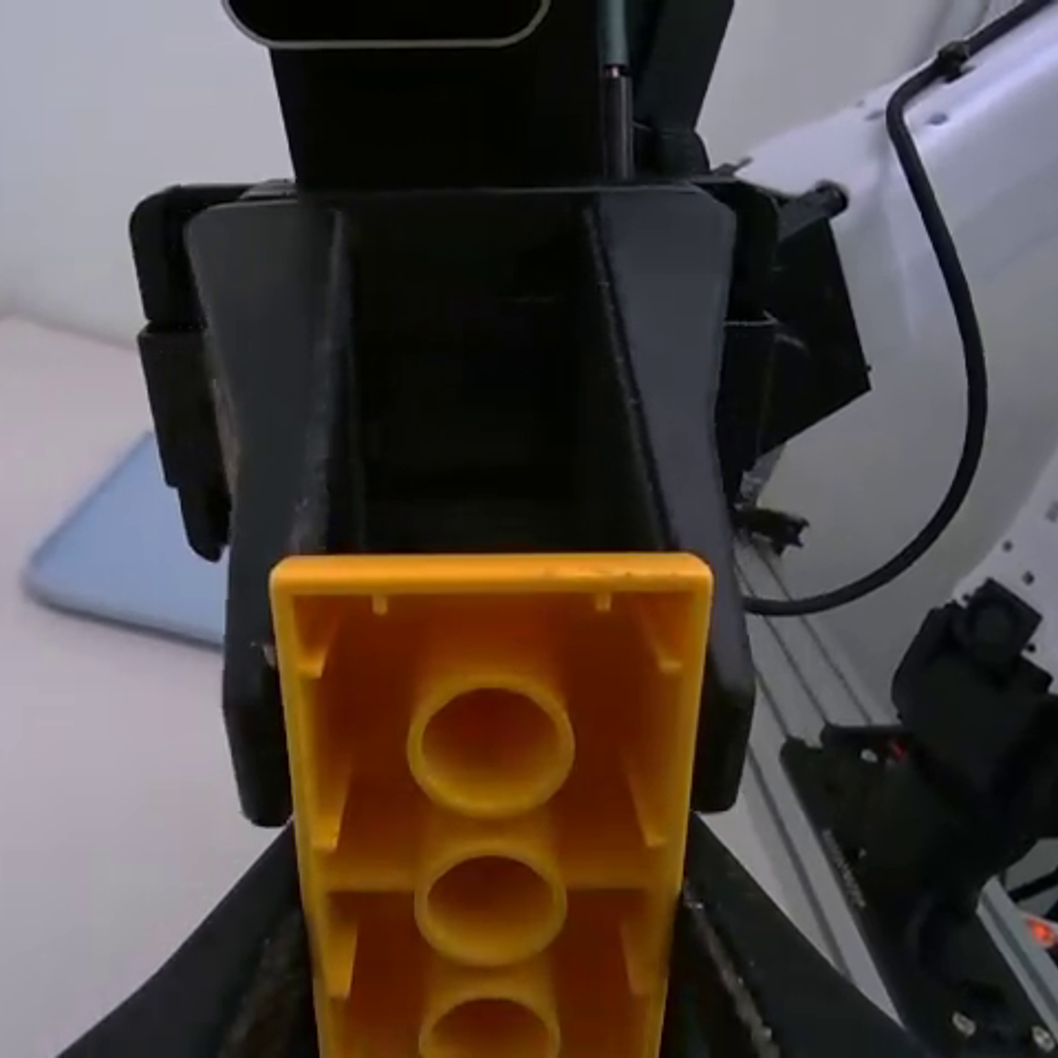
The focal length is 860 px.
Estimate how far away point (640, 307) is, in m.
0.102
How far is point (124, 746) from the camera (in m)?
0.429
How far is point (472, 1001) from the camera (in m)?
0.081
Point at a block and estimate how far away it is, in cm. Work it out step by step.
Location: (490, 664)
Edges: (294, 805), (688, 805)
Span in the image = 688 - 294 = 394 px
Physical span ≈ 3.2 cm
Depth = focal length × physical span / span in the image = 860 × 3.2 / 394 = 7.0 cm
